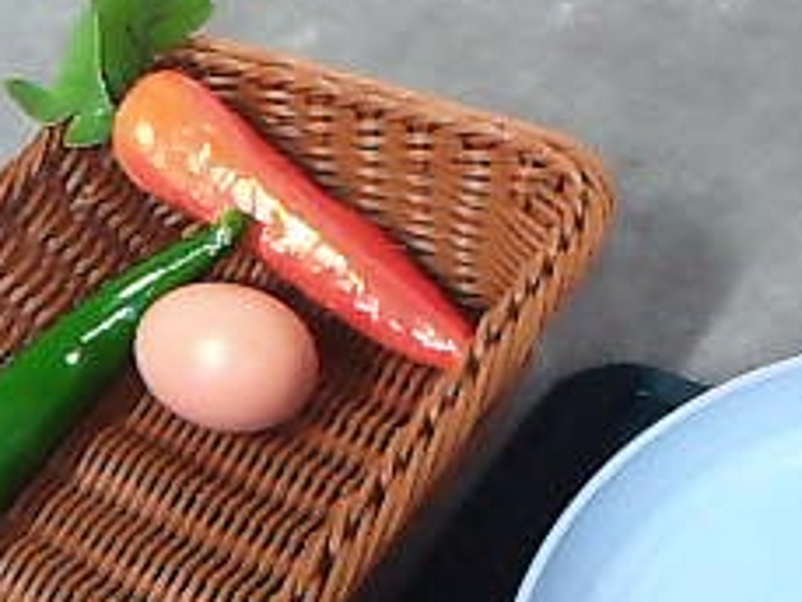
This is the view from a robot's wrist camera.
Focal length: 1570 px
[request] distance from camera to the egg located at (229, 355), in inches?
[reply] Around 18.0in.
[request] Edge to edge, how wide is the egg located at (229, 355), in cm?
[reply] Around 5.4cm.
